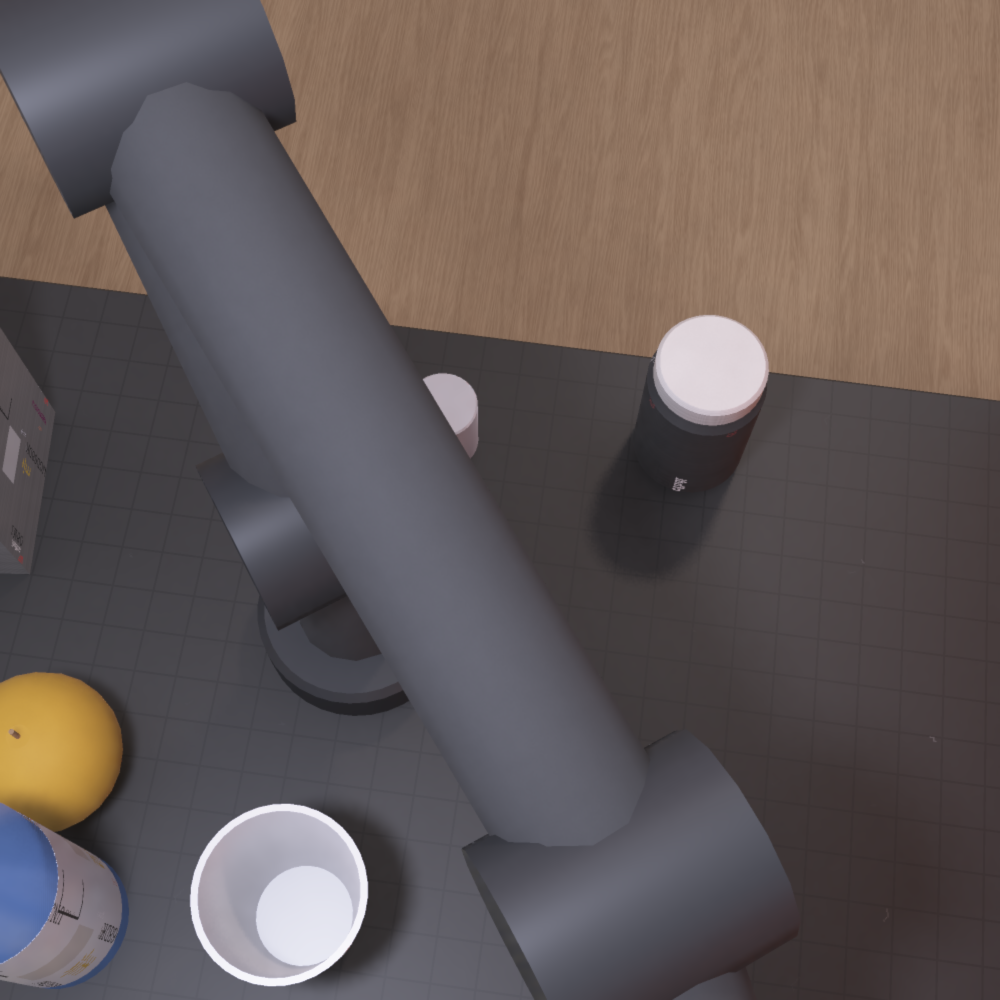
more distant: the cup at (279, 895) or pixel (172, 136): The cup at (279, 895).
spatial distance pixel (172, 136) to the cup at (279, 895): 402 mm.
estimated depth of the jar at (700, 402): 708 mm.
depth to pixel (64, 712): 683 mm.
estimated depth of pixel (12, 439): 744 mm.
